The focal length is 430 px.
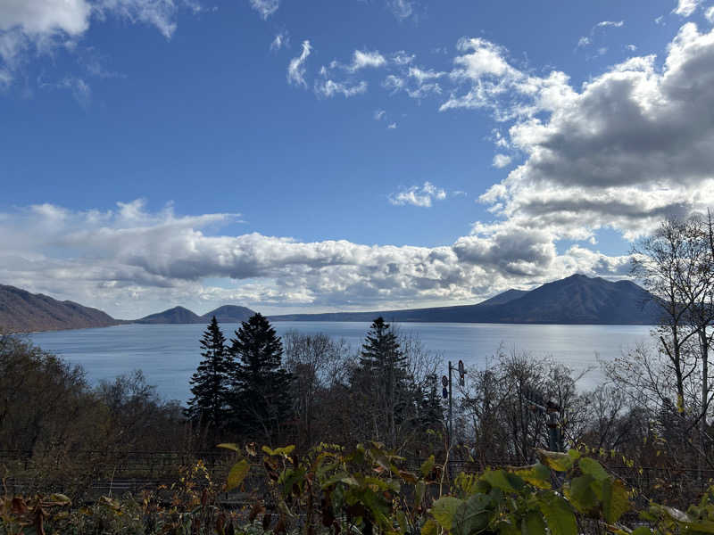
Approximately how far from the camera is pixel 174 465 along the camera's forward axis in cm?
1614

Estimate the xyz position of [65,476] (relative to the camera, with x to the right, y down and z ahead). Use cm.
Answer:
(-528, 379, 783)

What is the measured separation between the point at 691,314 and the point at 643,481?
315 inches

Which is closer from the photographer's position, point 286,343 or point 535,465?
point 535,465

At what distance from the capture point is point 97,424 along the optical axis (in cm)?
2453

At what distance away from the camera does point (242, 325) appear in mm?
33469

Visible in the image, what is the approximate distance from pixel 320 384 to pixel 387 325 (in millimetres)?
7627

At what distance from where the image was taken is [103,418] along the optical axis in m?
25.8

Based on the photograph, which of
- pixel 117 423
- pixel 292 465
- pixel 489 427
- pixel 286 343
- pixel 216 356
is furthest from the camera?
pixel 286 343

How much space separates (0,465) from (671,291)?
72.1ft

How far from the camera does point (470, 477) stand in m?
1.57

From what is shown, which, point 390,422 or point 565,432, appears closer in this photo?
point 565,432

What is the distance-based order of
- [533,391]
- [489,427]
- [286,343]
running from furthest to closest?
[286,343] → [533,391] → [489,427]

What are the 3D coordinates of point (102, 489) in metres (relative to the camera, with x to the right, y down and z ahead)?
(-6.31, 5.51, 10.70)

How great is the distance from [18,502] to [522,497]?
1.27 metres

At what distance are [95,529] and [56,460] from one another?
558 cm

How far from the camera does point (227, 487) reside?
3.49 ft

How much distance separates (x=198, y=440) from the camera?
1156 inches

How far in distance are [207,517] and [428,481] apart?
215cm

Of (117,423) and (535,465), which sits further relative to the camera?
(117,423)

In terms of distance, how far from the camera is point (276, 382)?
3192 cm

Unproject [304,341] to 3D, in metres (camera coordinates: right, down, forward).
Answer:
(-4.99, 7.12, 41.31)

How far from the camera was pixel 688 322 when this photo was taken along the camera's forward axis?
14031 millimetres
